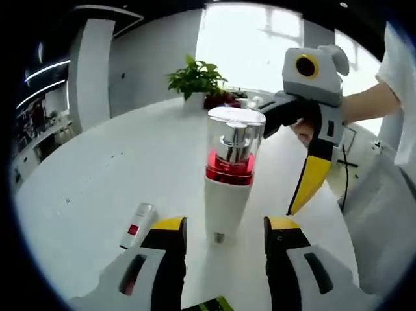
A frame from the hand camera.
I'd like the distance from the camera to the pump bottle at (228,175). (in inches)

3.7

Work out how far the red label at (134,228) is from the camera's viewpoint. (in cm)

13.6

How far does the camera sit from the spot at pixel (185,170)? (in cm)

30.0

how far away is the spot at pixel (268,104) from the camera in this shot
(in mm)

154

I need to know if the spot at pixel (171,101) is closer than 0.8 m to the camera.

no

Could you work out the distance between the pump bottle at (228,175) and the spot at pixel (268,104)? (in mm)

112

